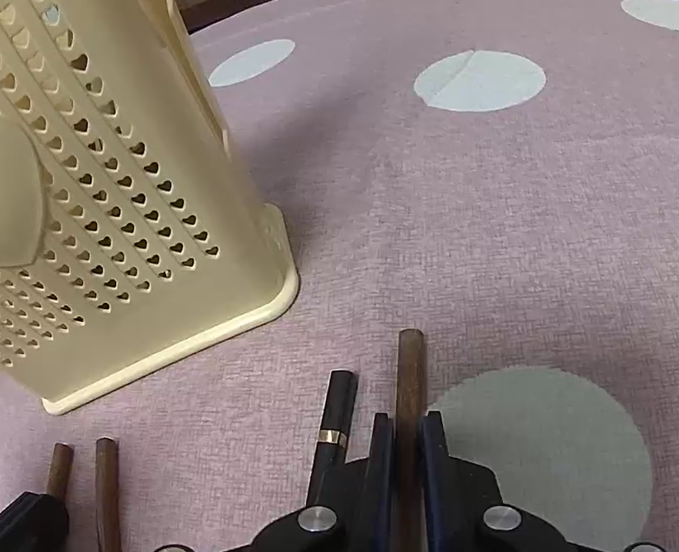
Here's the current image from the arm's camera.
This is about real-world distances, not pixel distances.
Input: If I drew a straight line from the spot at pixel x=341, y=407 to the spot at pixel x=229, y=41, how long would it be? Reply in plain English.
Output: Straight line: 14.9 inches.
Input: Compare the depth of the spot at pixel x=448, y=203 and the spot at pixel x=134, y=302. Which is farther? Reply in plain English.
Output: The spot at pixel x=448, y=203 is farther.
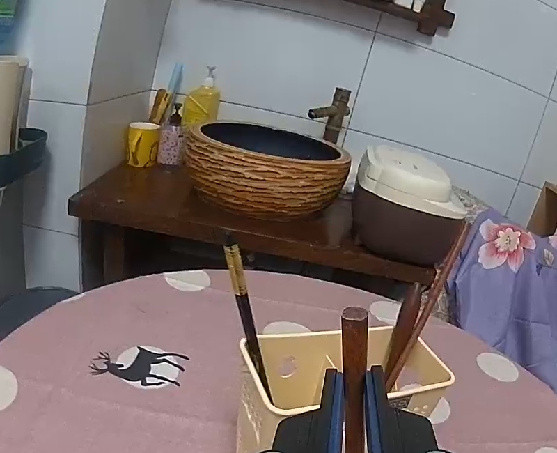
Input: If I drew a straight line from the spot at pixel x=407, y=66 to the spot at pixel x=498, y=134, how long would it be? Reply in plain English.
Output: Straight line: 14.3 inches.
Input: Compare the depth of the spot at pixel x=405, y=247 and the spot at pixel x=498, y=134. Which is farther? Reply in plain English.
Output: The spot at pixel x=498, y=134 is farther.
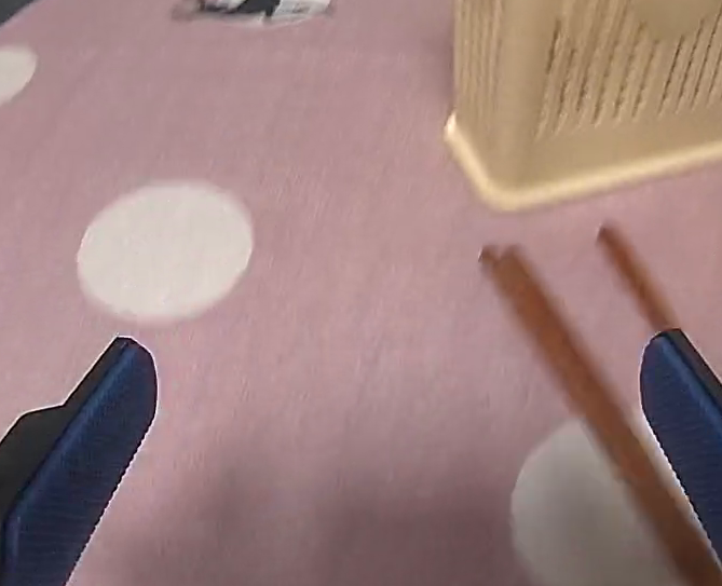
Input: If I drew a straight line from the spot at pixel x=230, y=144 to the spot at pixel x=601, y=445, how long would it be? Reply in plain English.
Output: Straight line: 7.9 inches.
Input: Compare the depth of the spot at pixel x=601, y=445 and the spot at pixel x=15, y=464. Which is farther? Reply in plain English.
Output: The spot at pixel x=601, y=445 is farther.
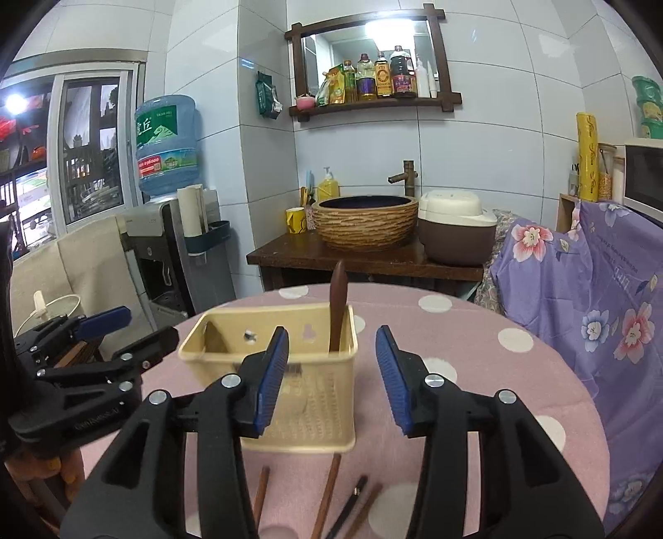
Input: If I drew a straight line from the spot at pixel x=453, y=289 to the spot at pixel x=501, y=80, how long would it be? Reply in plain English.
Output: Straight line: 37.7 inches.
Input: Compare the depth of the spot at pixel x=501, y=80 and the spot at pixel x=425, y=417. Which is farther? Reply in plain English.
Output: The spot at pixel x=501, y=80 is farther.
